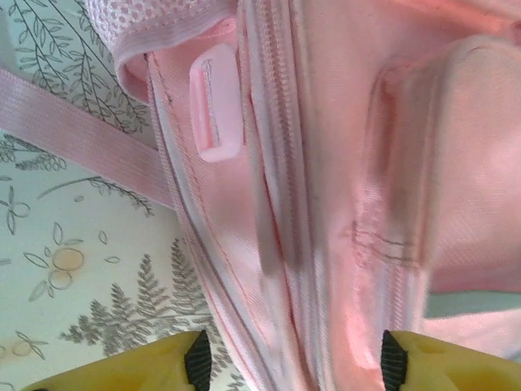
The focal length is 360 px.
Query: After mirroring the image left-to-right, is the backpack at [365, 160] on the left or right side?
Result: left
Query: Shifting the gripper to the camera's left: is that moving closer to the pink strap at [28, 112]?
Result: yes
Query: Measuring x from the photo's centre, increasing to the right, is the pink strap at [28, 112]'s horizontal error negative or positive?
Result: negative
